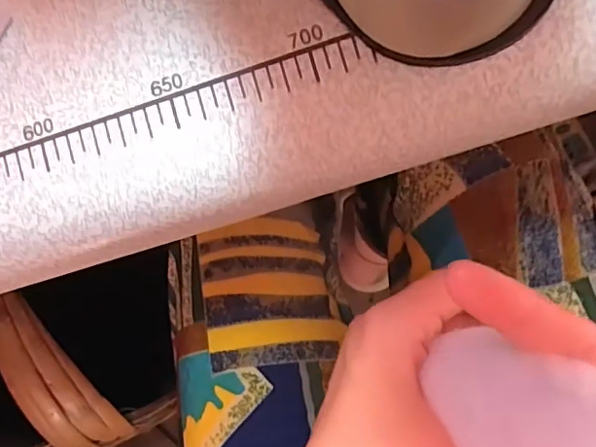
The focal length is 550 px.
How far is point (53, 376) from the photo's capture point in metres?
0.522

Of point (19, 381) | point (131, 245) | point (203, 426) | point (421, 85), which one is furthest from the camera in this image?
point (19, 381)

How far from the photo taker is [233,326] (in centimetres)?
34.2

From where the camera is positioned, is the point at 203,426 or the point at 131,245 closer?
the point at 131,245

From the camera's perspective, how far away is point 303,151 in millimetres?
196

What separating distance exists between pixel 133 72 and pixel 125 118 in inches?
0.66

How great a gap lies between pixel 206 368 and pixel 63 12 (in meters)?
0.225

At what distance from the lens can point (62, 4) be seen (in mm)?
205

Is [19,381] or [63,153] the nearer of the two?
[63,153]

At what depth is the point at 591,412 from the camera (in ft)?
0.491

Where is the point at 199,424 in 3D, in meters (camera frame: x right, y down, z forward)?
(-0.065, 0.132, 0.345)

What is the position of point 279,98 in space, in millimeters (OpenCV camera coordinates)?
(-7, -42, 193)

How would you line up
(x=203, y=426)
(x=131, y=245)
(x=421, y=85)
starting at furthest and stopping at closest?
(x=203, y=426)
(x=131, y=245)
(x=421, y=85)

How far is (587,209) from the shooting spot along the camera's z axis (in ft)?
1.173

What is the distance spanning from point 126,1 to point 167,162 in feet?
0.200

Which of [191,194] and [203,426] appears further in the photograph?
[203,426]

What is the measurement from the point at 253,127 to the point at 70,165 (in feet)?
0.222

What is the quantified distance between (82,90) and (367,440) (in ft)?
0.529

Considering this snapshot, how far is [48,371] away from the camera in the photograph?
517 mm

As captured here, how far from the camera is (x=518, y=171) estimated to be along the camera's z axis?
350 millimetres

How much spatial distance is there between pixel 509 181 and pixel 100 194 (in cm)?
25.2

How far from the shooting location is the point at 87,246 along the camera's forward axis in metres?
0.207

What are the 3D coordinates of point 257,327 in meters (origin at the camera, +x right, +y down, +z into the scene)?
(-0.027, 0.067, 0.342)
